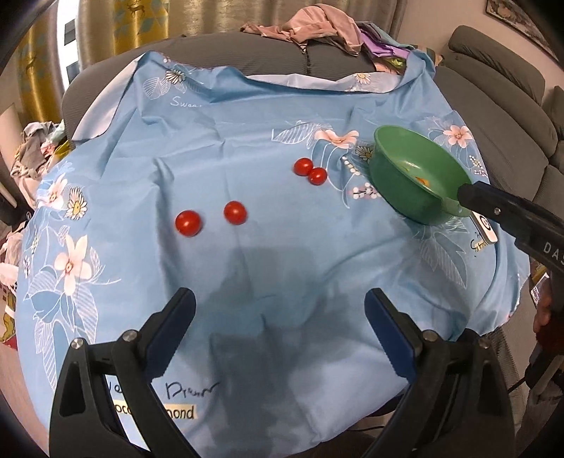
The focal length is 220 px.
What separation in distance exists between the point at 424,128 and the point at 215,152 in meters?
0.688

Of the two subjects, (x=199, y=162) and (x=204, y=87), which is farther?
(x=204, y=87)

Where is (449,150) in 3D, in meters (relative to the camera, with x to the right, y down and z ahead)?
(0.554, -0.265, 0.525)

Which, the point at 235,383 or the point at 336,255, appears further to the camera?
the point at 336,255

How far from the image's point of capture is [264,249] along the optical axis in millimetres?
243

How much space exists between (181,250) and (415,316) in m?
0.282

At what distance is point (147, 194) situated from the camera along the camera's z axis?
0.775 feet

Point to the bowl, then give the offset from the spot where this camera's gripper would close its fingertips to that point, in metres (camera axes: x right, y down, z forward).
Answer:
(395, 190), offset (0.160, -0.091, 0.144)

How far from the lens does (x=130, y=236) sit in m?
0.221

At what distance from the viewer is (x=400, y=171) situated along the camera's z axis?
247mm

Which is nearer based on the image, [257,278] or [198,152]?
[257,278]

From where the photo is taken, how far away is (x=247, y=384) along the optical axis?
0.458 feet

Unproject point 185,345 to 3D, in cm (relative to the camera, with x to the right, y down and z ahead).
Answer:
(-8.0, 9.5, 14.8)

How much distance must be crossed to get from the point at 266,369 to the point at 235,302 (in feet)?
0.244

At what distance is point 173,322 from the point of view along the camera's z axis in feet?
0.263

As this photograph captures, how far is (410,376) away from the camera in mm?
55

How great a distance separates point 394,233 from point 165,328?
0.828 ft

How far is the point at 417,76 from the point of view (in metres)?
0.519
